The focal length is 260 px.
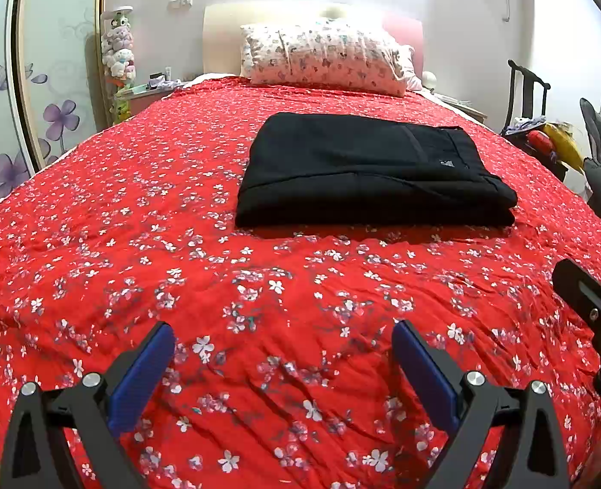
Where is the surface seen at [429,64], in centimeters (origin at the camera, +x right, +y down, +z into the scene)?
(99.4, -134.6, 146.5)

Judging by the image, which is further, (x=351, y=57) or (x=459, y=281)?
(x=351, y=57)

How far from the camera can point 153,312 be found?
122mm

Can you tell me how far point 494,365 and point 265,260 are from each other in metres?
0.160

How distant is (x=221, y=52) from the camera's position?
1345mm

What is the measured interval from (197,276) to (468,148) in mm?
377

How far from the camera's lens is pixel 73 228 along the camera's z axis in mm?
201

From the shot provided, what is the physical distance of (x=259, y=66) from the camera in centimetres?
92.9

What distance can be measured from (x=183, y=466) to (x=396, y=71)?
1.301 metres

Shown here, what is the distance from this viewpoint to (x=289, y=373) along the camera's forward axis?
0.106 m

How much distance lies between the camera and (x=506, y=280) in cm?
15.4

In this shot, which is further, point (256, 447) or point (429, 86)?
point (429, 86)

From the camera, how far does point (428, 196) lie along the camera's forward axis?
0.213 m

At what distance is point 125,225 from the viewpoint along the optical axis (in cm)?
20.7

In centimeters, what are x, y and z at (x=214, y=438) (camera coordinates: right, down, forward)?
(-3.5, 8.3, 8.6)

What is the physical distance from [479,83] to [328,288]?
7.970 ft

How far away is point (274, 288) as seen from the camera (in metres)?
0.138

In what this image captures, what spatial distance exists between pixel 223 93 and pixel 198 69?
3.268 ft

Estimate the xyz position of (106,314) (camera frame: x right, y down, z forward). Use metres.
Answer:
(-0.109, 0.039, 0.115)

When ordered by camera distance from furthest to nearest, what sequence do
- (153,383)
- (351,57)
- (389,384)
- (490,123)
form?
(490,123) → (351,57) → (389,384) → (153,383)

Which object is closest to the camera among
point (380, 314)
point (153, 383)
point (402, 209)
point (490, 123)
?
point (153, 383)

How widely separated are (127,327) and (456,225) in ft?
0.952

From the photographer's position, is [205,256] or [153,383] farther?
[205,256]
